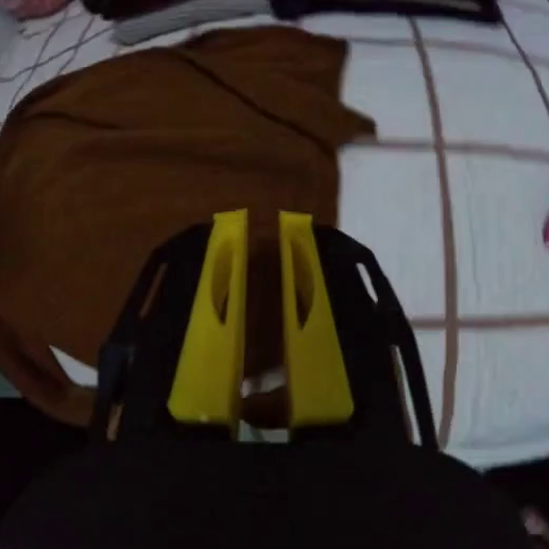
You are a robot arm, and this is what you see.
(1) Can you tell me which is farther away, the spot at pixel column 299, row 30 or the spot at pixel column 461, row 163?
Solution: The spot at pixel column 299, row 30 is deeper.
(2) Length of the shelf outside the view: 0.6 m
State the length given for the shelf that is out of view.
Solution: 0.6 m
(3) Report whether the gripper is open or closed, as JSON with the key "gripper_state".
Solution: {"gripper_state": "open"}
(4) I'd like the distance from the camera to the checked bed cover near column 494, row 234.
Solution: Around 284 mm.
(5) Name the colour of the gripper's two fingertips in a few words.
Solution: Yellow
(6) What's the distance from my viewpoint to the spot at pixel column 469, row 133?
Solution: It's roughly 312 mm from the lens.
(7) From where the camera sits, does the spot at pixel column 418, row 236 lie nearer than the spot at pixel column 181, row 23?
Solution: yep
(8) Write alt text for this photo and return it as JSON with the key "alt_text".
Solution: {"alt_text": "A wrist camera view of a robot gripper above a garment spread on a bed with a checked cover, with folded fabric at the far edge."}
